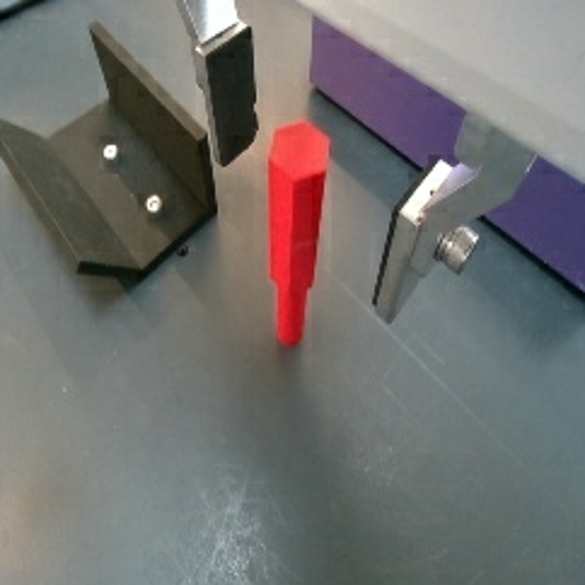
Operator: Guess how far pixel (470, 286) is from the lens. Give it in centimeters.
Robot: 23.0 centimeters.
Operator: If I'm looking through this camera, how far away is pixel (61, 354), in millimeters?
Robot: 202 millimeters.
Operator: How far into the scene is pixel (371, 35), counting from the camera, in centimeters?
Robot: 7.8 centimeters.
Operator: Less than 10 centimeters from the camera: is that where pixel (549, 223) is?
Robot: No.
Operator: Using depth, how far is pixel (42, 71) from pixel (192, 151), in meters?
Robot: 0.187 meters.
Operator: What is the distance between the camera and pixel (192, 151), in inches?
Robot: 8.5 inches.
